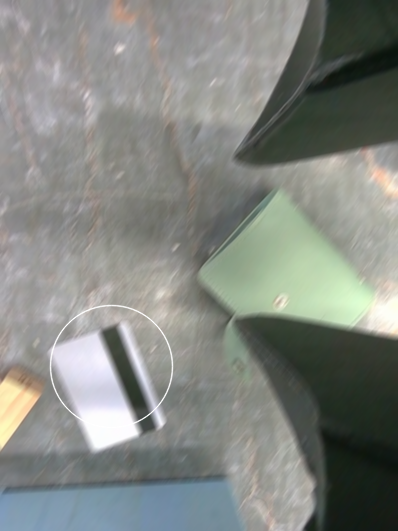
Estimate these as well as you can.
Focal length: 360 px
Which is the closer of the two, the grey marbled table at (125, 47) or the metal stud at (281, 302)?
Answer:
the grey marbled table
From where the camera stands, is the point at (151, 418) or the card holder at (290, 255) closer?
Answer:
Closer: the card holder at (290, 255)
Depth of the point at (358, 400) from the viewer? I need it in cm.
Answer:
It's roughly 7.3 centimetres from the lens.
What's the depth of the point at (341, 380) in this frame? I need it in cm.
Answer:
Roughly 8.3 centimetres.
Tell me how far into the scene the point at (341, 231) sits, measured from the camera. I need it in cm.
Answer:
Maybe 24.8 centimetres.
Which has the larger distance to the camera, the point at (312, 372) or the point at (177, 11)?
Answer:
It would be the point at (177, 11).
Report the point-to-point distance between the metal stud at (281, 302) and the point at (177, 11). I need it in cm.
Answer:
That's roughly 18.7 centimetres.
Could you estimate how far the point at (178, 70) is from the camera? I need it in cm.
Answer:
Around 20.6 centimetres.
